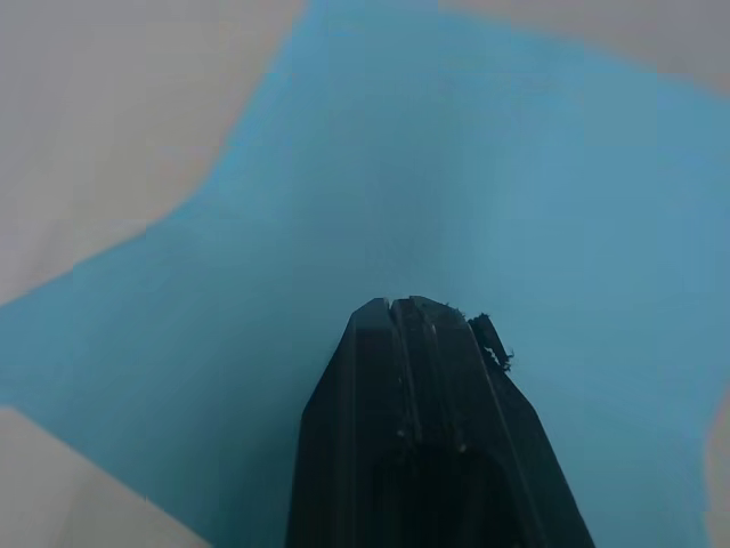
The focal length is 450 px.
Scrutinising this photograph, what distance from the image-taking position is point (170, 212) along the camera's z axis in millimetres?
110

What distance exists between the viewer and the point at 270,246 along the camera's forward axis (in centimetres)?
10.7

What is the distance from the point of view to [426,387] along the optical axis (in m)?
0.062

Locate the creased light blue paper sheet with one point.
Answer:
(479, 194)

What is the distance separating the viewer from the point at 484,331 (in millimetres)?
90

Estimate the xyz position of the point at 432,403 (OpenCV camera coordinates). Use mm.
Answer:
(9, 17, 60)

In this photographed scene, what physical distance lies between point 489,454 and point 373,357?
20 mm

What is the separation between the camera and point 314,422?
6.2 centimetres

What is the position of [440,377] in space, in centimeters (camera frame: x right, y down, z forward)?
(1.0, 1.4, 6.2)

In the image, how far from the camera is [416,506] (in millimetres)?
56

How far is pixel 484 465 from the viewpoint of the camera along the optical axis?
2.13 inches

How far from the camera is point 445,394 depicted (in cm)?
6.0
